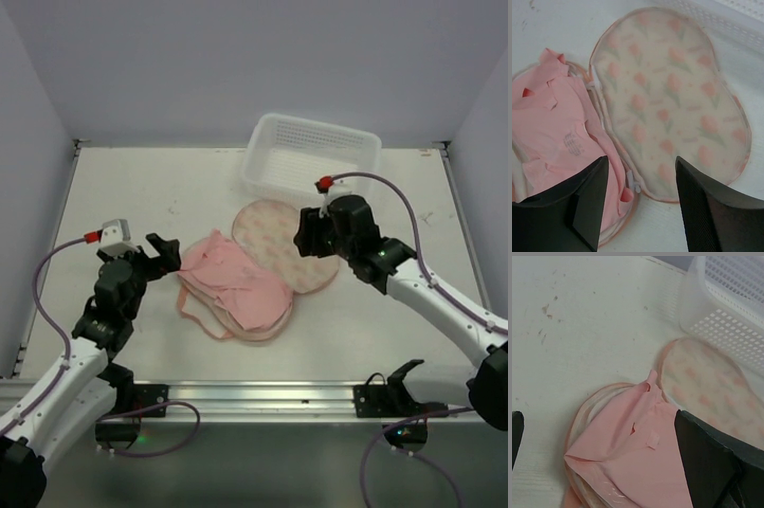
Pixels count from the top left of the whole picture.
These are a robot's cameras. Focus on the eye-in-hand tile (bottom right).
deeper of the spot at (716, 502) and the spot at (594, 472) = The spot at (594, 472).
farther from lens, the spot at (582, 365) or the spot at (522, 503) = The spot at (582, 365).
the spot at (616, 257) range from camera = 485 millimetres.
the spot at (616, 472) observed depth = 254 millimetres.
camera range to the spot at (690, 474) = 127 millimetres.
